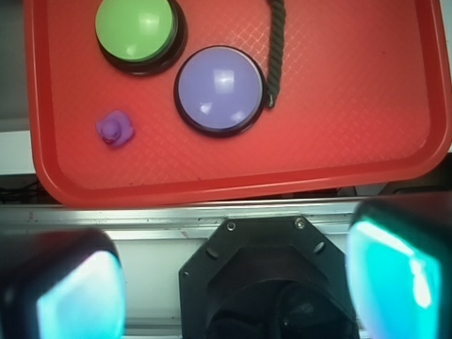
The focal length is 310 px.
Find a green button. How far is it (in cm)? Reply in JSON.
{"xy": [138, 23], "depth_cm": 27.3}
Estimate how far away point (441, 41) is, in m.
0.305
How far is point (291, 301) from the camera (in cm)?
20.6
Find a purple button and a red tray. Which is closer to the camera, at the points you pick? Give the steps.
Purple button: pixel (218, 90), depth ≈ 27.4 cm
Red tray: pixel (367, 48), depth ≈ 31.1 cm
Compare the depths: 27.4 < 31.1
Closer: purple button
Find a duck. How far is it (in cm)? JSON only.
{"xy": [115, 128], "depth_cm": 28.3}
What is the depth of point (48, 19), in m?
0.304
